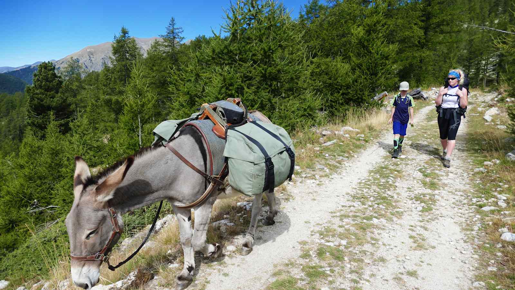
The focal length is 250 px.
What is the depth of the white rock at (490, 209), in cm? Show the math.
Edge pixels: (480, 209), (497, 207)
True span ≈ 30.4 cm
Span in pixels = √((497 − 480)² + (209 − 207)²) = 17 px
Depth = focal length × true span ÷ span in pixels = 250 × 30.4 ÷ 17 = 447.1 cm
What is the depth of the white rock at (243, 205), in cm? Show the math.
Edge pixels: (236, 203), (251, 207)
True span ≈ 31.1 cm
Span in pixels = √((251 − 236)² + (207 − 203)²) = 16 px
Depth = focal length × true span ÷ span in pixels = 250 × 31.1 ÷ 16 = 485.9 cm
